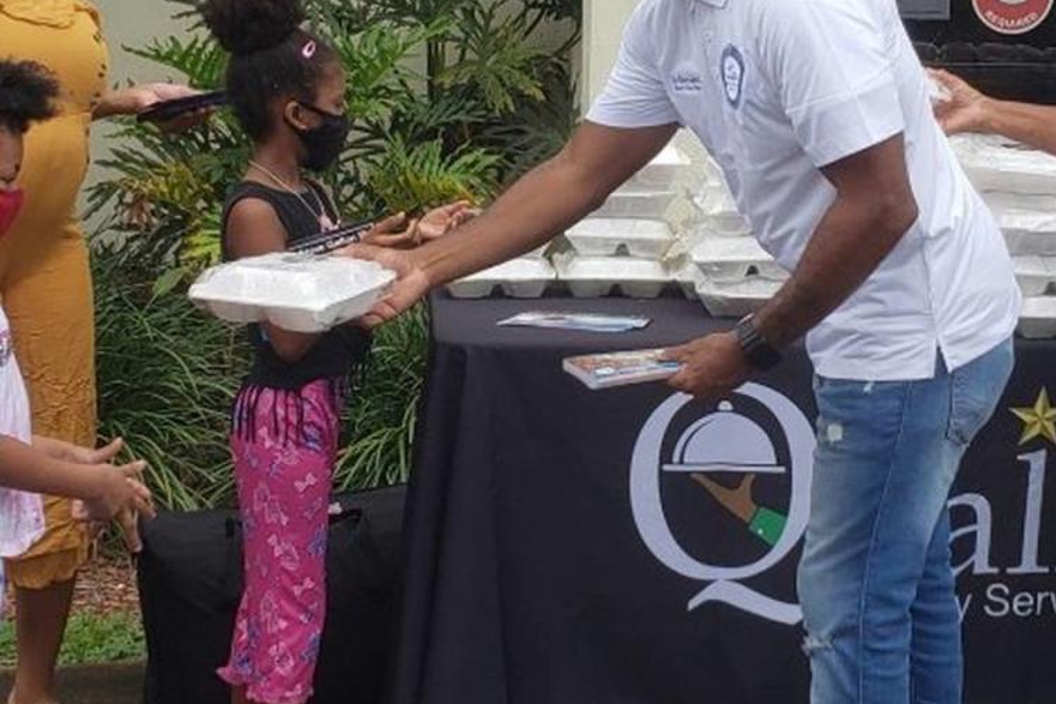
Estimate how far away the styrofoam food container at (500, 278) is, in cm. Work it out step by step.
Edge pixels: (451, 296), (551, 264)
Actual span ≈ 22.0 cm
Span in the image = √((551 - 451)² + (296 - 264)²) = 105 px
Focal length ≈ 1870 px
Depth = focal length · actual span / span in the image = 1870 · 22.0 / 105 = 391.8 cm
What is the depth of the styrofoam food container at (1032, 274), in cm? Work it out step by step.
Edge pixels: (1032, 255), (1032, 296)
Actual span ≈ 8.2 cm
Span in the image = 296 - 255 = 41 px
Depth = focal length · actual span / span in the image = 1870 · 8.2 / 41 = 374.0 cm
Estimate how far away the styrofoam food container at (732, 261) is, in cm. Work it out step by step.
Edge pixels: (691, 264), (783, 268)
Actual span ≈ 18.5 cm
Span in the image = √((783 - 691)² + (268 - 264)²) = 92 px
Depth = focal length · actual span / span in the image = 1870 · 18.5 / 92 = 376.0 cm
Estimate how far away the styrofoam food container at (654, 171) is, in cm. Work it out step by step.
Edge pixels: (623, 190), (678, 139)
Actual span ≈ 17.0 cm
Span in the image = √((678 - 623)² + (190 - 139)²) = 75 px
Depth = focal length · actual span / span in the image = 1870 · 17.0 / 75 = 423.9 cm
